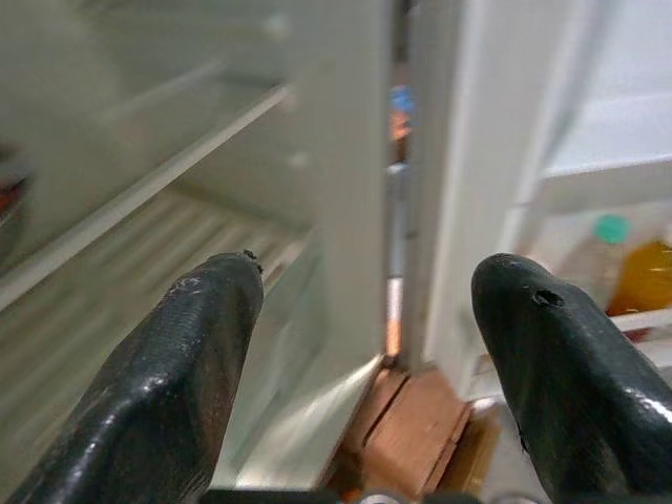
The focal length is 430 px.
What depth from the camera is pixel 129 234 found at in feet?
1.562

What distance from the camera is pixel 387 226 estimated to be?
446 millimetres

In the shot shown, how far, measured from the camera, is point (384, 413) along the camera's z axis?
2.040 feet

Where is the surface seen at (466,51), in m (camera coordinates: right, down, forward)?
(0.088, -0.139, 0.295)

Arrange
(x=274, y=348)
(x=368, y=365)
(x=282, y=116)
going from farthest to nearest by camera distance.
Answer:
(x=368, y=365) > (x=274, y=348) > (x=282, y=116)

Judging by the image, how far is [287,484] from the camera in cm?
50.7

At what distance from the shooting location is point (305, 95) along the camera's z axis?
1.231ft

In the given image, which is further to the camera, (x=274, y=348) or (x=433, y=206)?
(x=274, y=348)

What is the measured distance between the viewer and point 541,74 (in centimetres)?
24.3

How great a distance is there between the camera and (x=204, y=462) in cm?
7.0

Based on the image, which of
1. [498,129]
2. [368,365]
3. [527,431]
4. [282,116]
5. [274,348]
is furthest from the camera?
[368,365]

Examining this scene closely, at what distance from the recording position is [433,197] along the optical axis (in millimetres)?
394

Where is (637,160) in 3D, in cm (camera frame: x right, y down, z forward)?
(22.3, -6.9, 31.8)

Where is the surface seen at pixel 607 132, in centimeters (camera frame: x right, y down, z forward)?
(21.5, -9.6, 34.1)

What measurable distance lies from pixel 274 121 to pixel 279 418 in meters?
0.376

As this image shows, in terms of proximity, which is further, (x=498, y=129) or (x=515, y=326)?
(x=498, y=129)

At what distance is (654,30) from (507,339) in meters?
0.344

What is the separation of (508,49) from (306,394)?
1.573ft

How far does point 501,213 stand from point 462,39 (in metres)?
0.126

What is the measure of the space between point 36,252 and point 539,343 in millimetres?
260

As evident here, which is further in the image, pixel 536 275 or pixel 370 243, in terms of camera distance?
pixel 370 243

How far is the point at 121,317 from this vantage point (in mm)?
398

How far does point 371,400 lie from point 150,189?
0.472 meters
